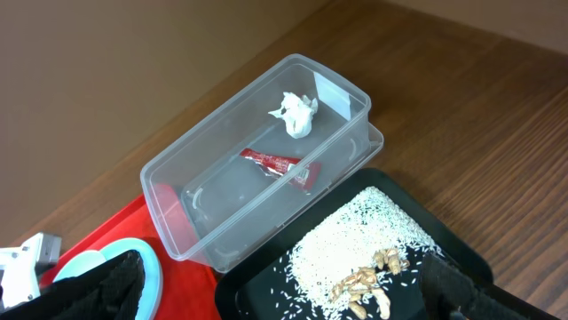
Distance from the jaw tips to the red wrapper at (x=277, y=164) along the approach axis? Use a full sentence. Measured along the approach axis, the fingertips are short of the red wrapper at (x=277, y=164) by 33.9 centimeters.
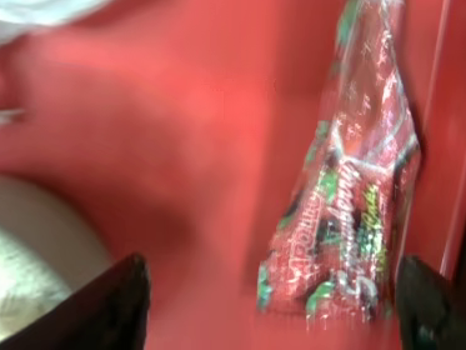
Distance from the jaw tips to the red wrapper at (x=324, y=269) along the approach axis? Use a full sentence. Measured along the approach axis, the fingertips are short of the red wrapper at (x=324, y=269) by 4.4 centimeters.
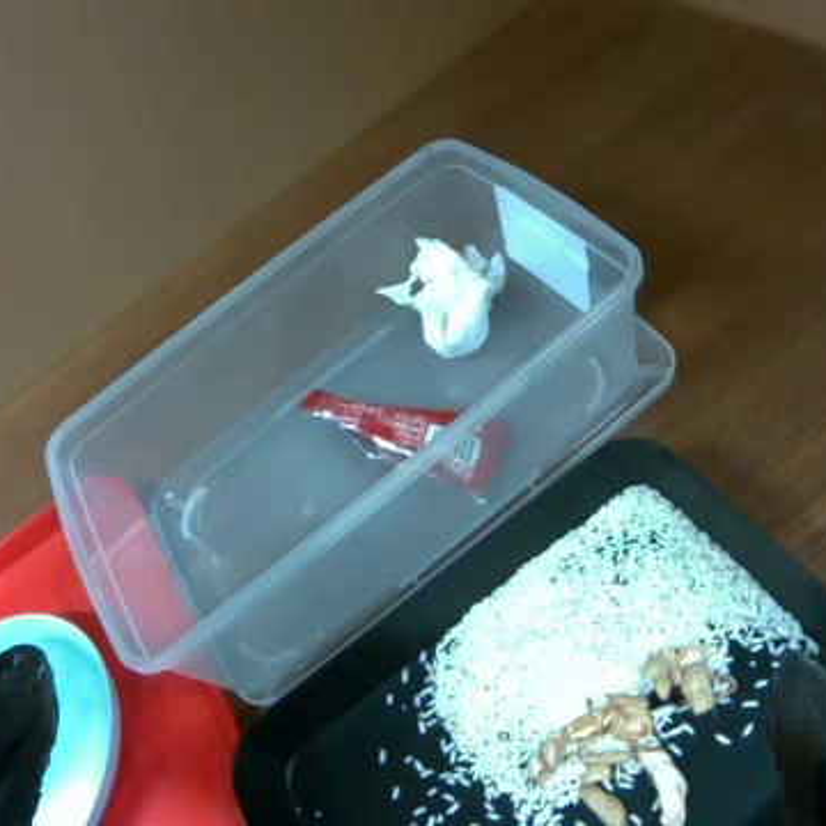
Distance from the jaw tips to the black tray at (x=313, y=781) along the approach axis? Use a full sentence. Measured along the approach axis, the fingertips are short of the black tray at (x=313, y=781) by 19.3 centimeters.
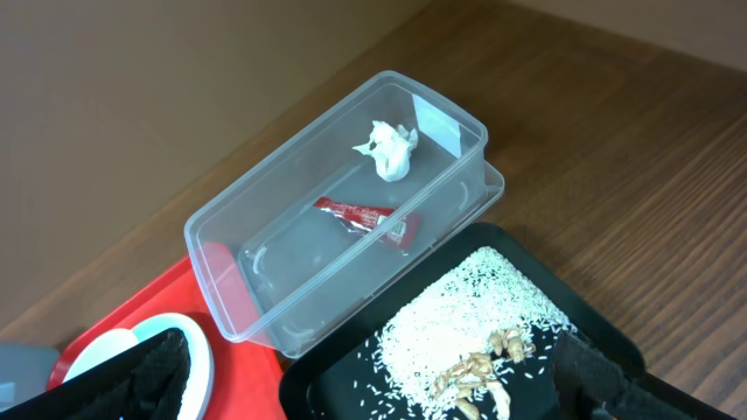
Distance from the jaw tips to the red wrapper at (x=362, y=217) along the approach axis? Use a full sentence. Measured along the approach axis, the fingertips are short of the red wrapper at (x=362, y=217) by 33.8 centimeters.
